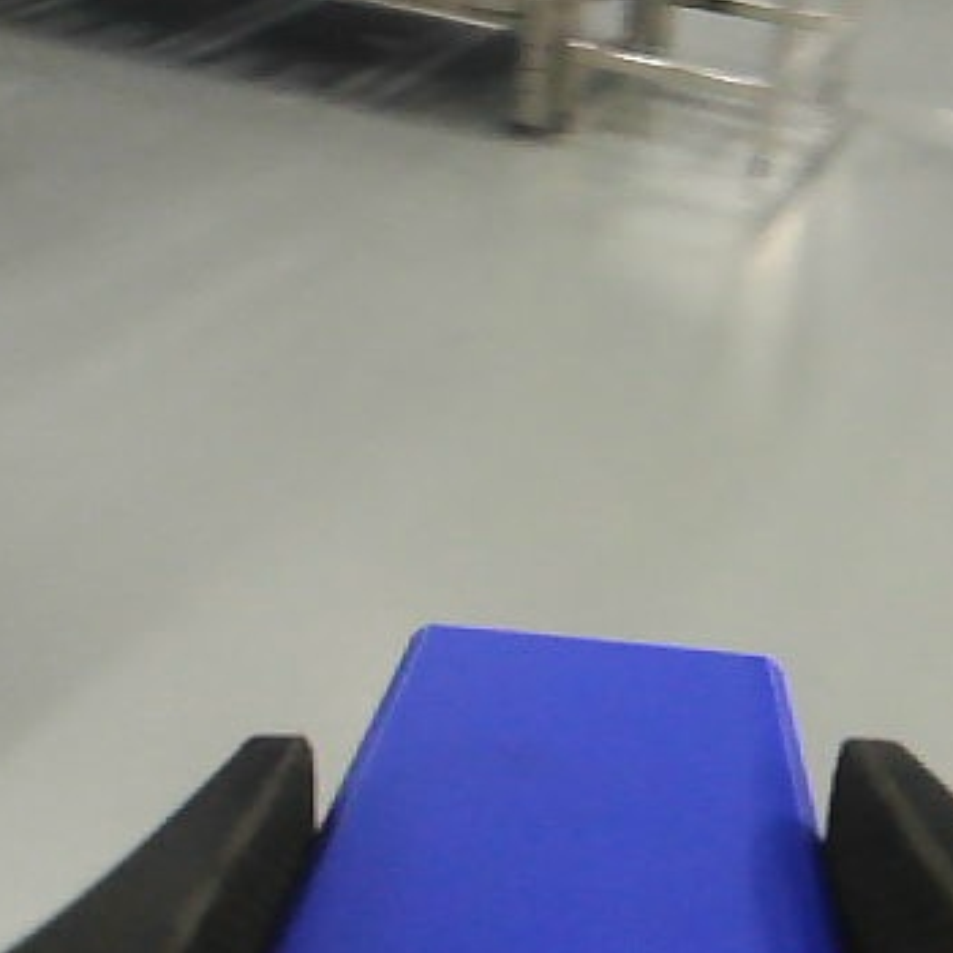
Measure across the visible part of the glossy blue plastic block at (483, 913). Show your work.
Physical span ≈ 4.2 cm
Edges: (295, 913), (829, 913)
Span in the image = 829 - 295 = 534 px
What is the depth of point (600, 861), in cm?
11.1
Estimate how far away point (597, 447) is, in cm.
200.2
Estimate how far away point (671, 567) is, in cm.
178.0
